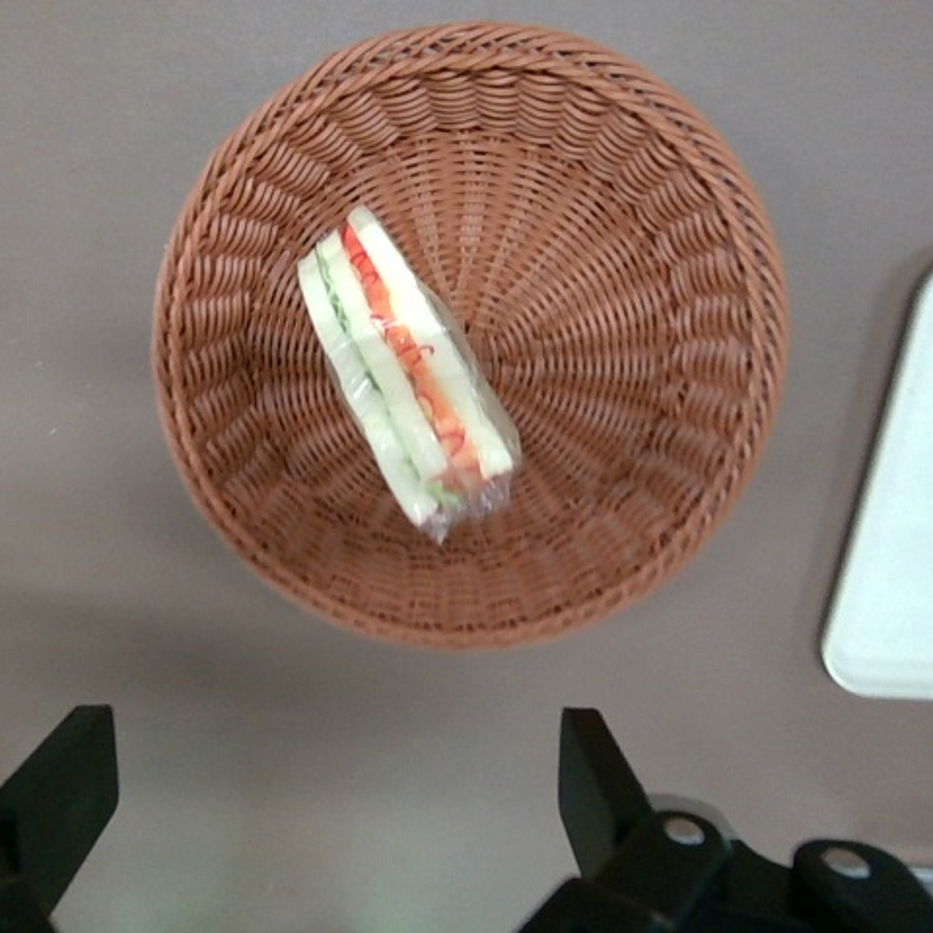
- alignment offset from the gripper axis to the basket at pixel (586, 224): 10.3 centimeters right and 13.9 centimeters up
- gripper approach offset of the basket: 22.5 centimeters
